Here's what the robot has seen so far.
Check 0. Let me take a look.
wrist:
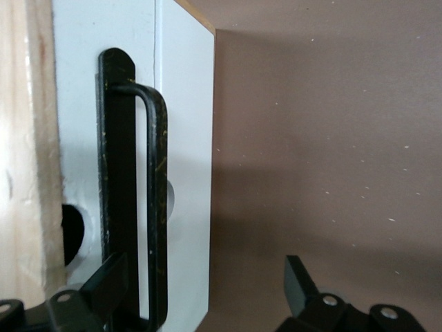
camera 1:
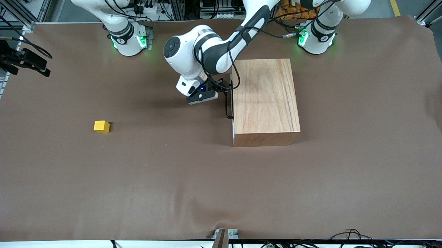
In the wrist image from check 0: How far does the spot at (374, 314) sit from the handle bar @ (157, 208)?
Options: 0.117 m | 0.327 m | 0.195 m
0.117 m

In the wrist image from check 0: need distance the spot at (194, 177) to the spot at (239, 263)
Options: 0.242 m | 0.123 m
0.123 m

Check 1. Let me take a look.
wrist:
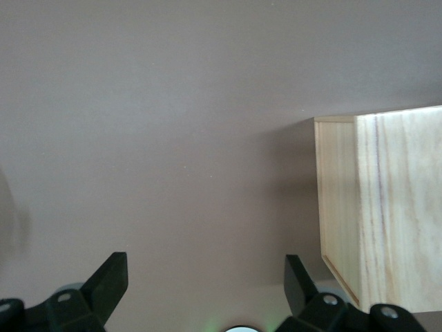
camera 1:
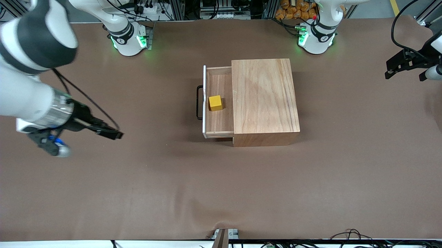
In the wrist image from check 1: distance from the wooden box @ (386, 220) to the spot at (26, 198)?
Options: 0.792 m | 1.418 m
0.792 m

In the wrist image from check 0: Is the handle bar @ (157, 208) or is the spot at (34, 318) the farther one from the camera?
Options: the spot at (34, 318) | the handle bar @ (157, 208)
the handle bar @ (157, 208)

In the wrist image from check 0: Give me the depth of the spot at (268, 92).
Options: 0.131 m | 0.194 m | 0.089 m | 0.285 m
0.285 m

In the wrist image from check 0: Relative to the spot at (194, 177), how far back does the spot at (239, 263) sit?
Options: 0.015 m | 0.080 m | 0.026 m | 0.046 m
0.046 m

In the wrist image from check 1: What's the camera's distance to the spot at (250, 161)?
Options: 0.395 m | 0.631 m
0.631 m

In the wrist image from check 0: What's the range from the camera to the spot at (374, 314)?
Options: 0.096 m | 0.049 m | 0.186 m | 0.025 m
0.096 m

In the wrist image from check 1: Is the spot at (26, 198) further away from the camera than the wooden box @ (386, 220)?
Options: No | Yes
Yes

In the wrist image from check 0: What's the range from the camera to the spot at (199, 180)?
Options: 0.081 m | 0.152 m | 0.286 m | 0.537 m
0.286 m

